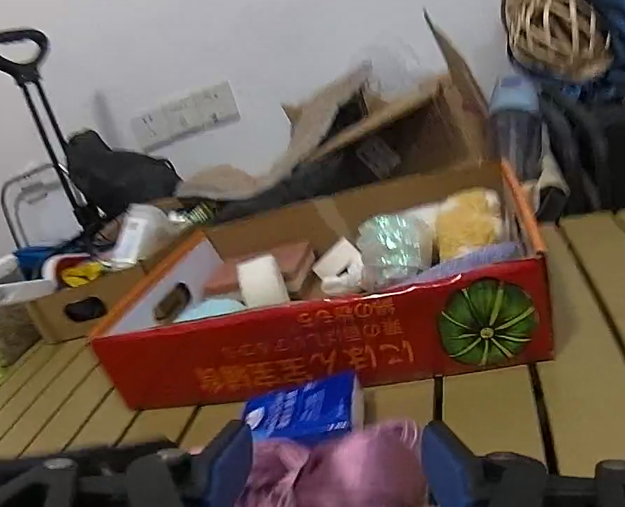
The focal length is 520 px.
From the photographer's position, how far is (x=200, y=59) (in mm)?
1070

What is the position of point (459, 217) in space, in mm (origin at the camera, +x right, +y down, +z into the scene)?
(116, -30, 403)

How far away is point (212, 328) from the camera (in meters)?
0.330

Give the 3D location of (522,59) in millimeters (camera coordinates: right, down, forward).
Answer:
(362, -351, 819)

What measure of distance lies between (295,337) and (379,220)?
0.139m

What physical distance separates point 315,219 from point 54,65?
3.270 feet

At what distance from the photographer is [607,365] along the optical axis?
262mm

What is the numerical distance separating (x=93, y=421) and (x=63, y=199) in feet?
3.372

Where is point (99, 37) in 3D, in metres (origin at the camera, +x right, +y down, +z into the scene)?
(-0.506, -0.524, 1.090)

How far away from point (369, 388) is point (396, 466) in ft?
0.404

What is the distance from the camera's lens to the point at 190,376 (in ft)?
1.163

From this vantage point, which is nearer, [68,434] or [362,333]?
[362,333]

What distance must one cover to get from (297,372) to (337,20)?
852 mm

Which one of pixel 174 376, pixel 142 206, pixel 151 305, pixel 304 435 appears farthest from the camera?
pixel 142 206

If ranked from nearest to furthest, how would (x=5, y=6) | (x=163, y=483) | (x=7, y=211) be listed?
(x=163, y=483) → (x=5, y=6) → (x=7, y=211)

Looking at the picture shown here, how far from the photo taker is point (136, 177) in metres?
0.961

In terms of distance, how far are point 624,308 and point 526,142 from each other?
1.099ft

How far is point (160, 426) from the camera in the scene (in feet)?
1.179

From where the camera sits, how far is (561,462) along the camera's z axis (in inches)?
8.39

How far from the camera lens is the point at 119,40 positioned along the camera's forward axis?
108.4 centimetres

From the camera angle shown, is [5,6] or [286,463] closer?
[286,463]

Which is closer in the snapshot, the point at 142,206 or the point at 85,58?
the point at 142,206

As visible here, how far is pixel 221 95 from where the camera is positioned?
1.091 meters
